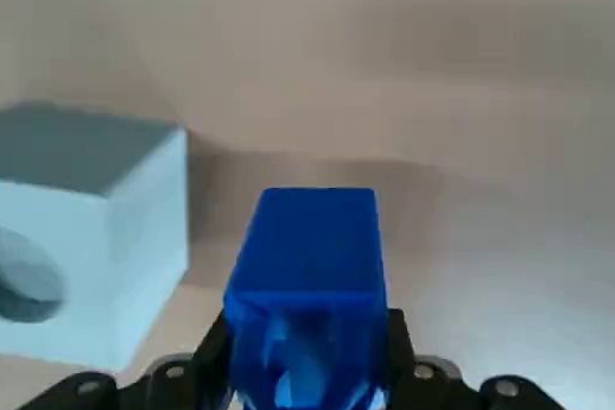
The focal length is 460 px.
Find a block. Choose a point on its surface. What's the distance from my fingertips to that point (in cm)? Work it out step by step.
Where the fingertips would meet: at (313, 329), depth ≈ 15.6 cm
Block: at (73, 220), depth ≈ 18.1 cm
Ahead = object depth − fingertip depth = 18.1 − 15.6 = 2.5 cm
Right of the fingertips ≈ -9.6 cm
Down from the fingertips ≈ -3.5 cm
Distance = √(ahead² + right² + down²) = √(2.5² + (-9.6)² + (-3.5)²) = 10.5 cm
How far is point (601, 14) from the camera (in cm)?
20.3
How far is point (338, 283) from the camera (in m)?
0.13
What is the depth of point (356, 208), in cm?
16.4
